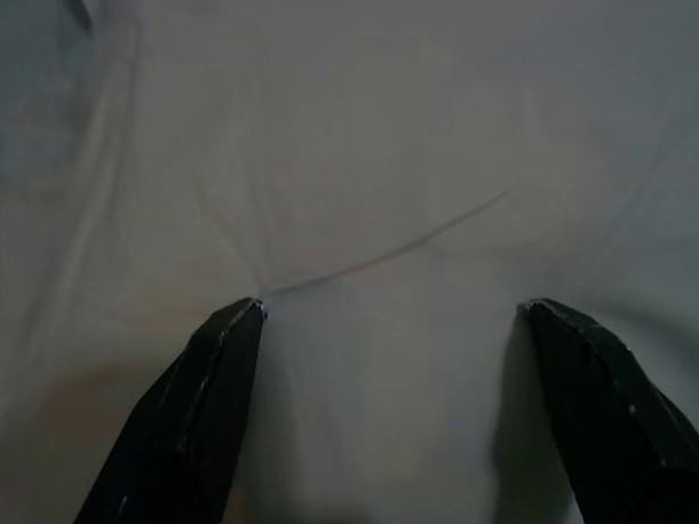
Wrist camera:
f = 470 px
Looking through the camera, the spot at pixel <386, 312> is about 11.2 centimeters away.
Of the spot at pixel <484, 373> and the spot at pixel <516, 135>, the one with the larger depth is the spot at pixel <516, 135>.
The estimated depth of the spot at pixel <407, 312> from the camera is 11.2 centimeters.
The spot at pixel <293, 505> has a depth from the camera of 9.6 centimeters.
